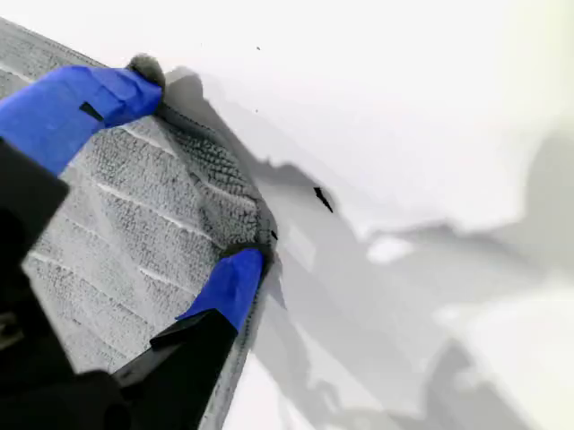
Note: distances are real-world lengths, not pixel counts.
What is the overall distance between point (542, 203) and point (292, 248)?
0.07 metres

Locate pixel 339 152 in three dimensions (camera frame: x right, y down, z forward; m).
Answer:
(0.014, -0.018, 0.116)

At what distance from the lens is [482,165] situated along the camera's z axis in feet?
0.33

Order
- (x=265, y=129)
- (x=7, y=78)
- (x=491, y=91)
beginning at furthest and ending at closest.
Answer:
(x=7, y=78) > (x=265, y=129) > (x=491, y=91)

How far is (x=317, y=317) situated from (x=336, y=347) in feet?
0.04

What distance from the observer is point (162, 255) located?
0.17 metres

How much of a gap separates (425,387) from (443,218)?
6.1cm

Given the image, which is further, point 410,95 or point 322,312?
point 322,312

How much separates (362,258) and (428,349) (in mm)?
36

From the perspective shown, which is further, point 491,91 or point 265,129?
point 265,129

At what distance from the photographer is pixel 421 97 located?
9.9cm

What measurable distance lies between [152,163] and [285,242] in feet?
0.19

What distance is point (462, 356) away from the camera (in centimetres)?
12.4

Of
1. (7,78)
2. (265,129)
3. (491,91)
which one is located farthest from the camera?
(7,78)

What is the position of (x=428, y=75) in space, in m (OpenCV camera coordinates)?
(0.033, -0.033, 0.096)

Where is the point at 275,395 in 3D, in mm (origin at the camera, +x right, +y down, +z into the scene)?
(-6, 74, 167)

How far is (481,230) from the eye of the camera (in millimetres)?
105

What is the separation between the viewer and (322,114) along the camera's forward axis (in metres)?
0.11

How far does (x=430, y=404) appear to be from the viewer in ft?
0.44

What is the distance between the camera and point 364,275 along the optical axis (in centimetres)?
12.9

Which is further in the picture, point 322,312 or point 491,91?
point 322,312

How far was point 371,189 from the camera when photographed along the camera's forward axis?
0.378 feet

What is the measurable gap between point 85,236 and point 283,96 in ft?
0.39
